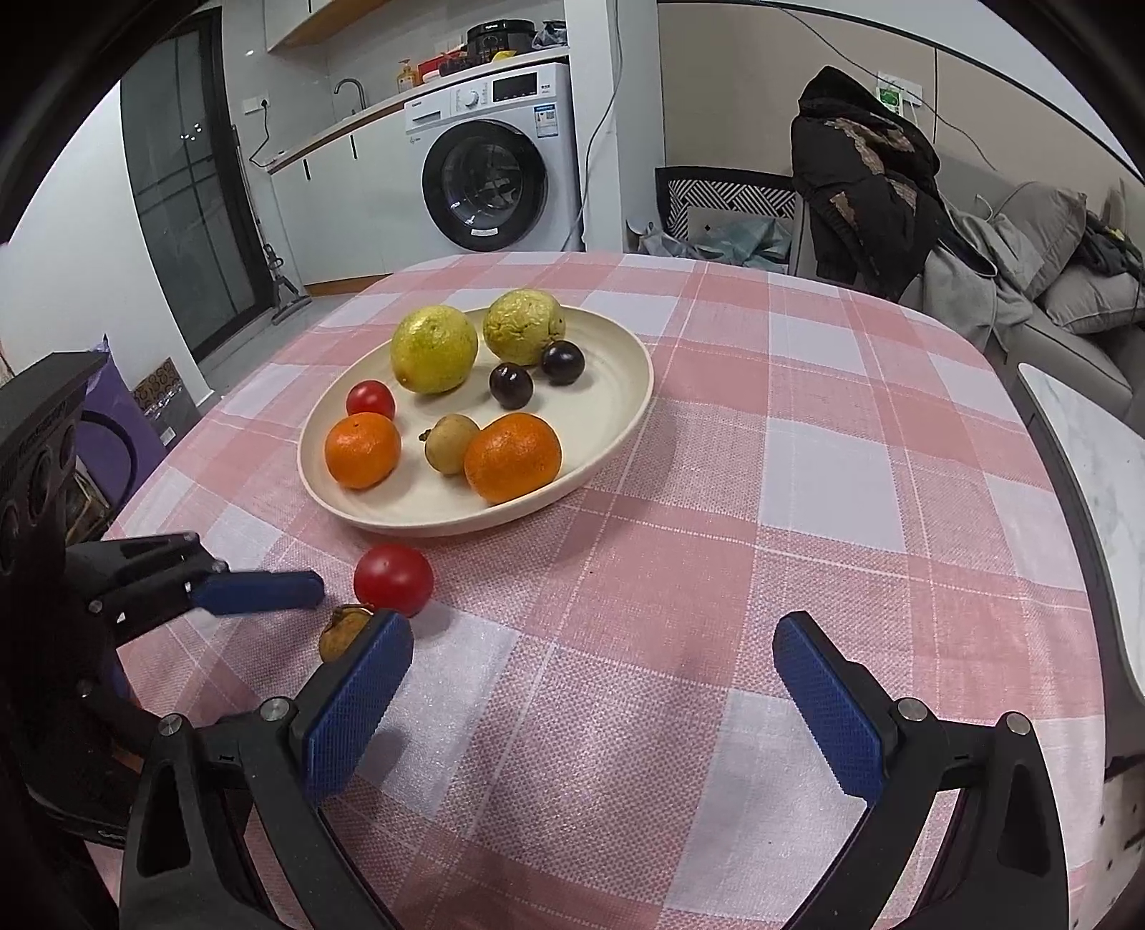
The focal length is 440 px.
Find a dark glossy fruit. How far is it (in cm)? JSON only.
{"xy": [510, 382], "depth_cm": 22.4}
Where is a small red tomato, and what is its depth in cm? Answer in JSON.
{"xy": [391, 576], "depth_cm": 14.2}
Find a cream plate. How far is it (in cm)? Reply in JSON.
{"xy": [598, 411], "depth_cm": 22.8}
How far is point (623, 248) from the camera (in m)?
1.199
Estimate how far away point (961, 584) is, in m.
0.142
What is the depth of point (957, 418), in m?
0.217
